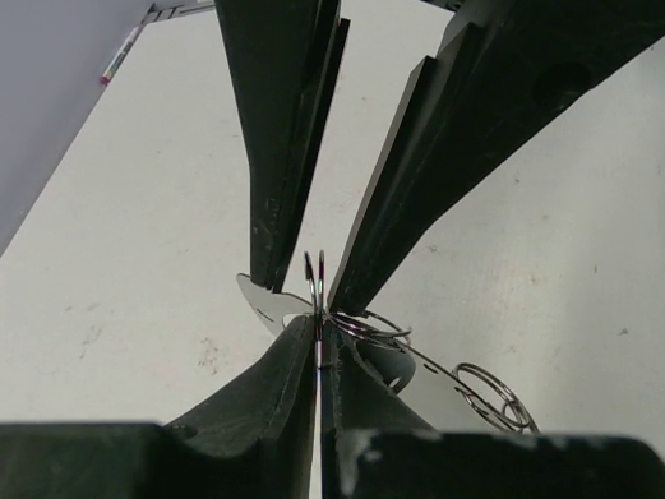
Input: how much farther is the surface at x=149, y=273 compared to the surface at x=631, y=412
1. 0.866 meters
2. 0.223 meters
3. 0.351 meters
4. 0.551 meters
Output: 2. 0.223 meters
Input: how much farther is the surface at x=8, y=199 compared to the surface at x=1, y=320
1. 0.210 meters
2. 0.358 meters
3. 0.123 meters
4. 0.611 meters
Output: 3. 0.123 meters
Input: Let me check the distance from the surface at x=1, y=320 to the surface at x=8, y=199.
1. 0.198 meters
2. 0.112 meters
3. 0.347 meters
Output: 1. 0.198 meters
Input: What is the depth value of the surface at x=244, y=174?
1. 0.155 meters
2. 0.374 meters
3. 0.580 meters
4. 0.241 meters
Output: 3. 0.580 meters
